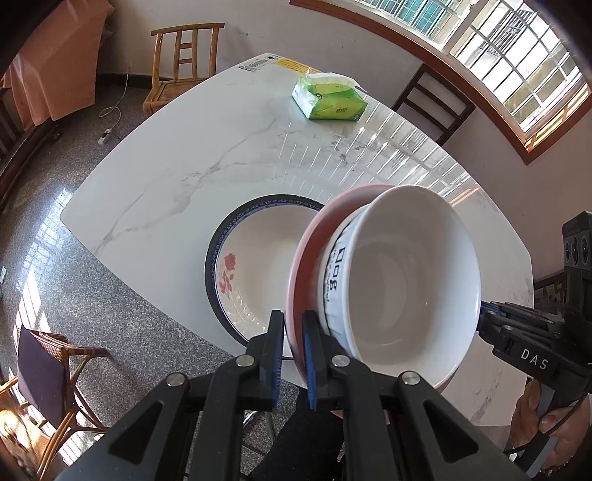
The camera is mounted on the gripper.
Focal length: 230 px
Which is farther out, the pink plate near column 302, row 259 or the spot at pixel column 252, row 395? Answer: I'd go with the pink plate near column 302, row 259.
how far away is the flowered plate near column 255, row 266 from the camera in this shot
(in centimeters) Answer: Roughly 26.1 centimeters from the viewpoint.
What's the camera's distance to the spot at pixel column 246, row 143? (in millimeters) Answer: The camera is 340 millimeters from the spot at pixel column 246, row 143.
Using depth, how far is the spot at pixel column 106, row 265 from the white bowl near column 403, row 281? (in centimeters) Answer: Around 33.7 centimeters.
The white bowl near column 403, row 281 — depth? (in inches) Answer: Roughly 6.0 inches from the viewpoint.
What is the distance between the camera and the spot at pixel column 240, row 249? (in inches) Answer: I'd say 9.9 inches.
